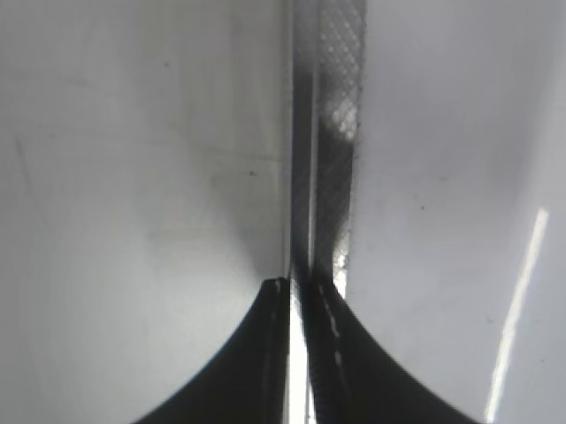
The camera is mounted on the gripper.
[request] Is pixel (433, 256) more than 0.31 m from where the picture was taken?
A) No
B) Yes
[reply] A)
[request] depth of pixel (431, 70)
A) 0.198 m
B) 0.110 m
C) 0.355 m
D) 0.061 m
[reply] B)
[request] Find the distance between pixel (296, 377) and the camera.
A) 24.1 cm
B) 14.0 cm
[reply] B)
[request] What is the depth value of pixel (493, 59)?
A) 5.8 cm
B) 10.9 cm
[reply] B)
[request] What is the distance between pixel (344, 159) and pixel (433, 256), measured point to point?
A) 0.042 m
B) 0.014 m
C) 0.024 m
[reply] A)
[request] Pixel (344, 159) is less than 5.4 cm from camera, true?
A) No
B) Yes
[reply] A)
